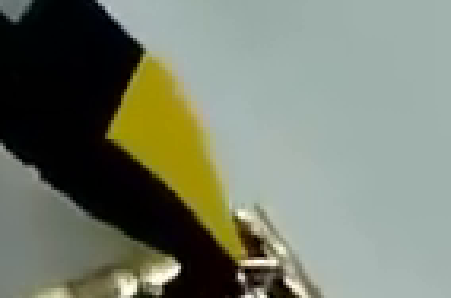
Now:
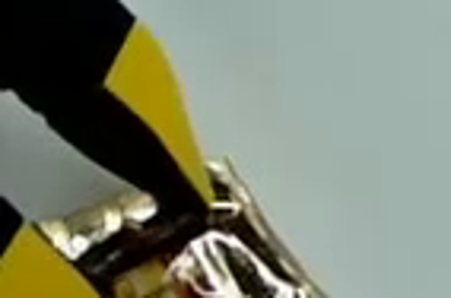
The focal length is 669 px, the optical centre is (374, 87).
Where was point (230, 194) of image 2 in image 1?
[264, 249]
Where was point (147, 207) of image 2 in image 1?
[168, 269]
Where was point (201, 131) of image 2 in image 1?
[226, 179]
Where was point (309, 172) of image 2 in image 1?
[355, 223]
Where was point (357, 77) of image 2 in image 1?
[406, 104]
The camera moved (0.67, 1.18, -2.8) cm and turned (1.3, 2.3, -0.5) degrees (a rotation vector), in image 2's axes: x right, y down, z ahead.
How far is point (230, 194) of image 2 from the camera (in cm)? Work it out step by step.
In image 1: (264, 249)
Lens distortion: too large to triangulate
Depth by eye: about 16.8 cm
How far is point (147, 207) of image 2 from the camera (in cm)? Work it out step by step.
In image 1: (168, 269)
Lens distortion: too large to triangulate
Depth by eye: about 15.8 cm
